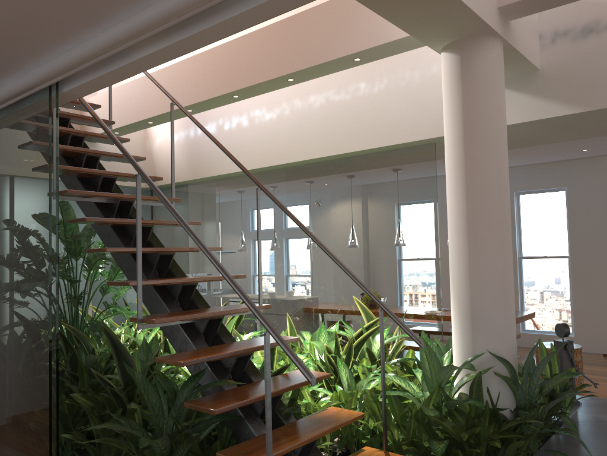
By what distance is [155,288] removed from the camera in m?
2.78

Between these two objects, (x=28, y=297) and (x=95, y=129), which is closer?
(x=28, y=297)

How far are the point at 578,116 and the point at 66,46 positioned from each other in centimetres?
288

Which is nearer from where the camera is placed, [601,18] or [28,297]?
[28,297]

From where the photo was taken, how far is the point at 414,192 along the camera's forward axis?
4.00m

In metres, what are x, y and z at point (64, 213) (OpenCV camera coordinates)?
(-1.84, -0.11, 4.05)

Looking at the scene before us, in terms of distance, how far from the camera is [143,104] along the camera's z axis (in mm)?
4729

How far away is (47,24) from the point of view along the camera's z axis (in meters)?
1.98

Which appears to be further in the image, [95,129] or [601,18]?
[95,129]

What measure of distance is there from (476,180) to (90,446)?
2346 mm

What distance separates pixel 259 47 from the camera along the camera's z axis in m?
3.82

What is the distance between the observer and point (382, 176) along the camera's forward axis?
4187mm

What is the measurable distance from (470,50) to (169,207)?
1745 millimetres

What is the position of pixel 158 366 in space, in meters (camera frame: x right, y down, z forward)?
(-0.88, 0.84, 3.21)

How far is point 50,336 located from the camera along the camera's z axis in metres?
2.45

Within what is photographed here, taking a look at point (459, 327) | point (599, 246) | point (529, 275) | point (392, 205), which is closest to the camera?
point (459, 327)

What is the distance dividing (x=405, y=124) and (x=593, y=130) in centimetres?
129

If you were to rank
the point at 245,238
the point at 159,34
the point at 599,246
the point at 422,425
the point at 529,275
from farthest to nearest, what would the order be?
the point at 529,275 > the point at 599,246 > the point at 245,238 > the point at 422,425 > the point at 159,34

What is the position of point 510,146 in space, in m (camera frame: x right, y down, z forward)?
(1.64, -0.64, 4.16)

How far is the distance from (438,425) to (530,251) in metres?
6.12

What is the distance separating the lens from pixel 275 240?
16.1ft

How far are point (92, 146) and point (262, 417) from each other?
4.06m

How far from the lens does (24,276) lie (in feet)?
8.63
